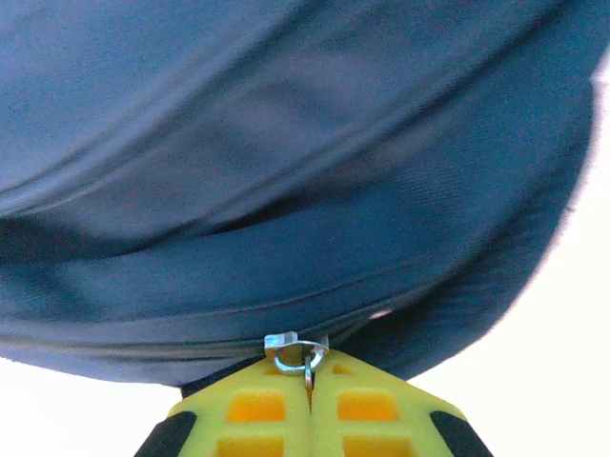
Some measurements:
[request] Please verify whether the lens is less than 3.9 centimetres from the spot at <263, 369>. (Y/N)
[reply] N
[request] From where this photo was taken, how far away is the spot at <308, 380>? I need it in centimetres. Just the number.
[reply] 7.5
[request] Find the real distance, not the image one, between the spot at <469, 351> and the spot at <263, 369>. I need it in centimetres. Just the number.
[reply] 11.8
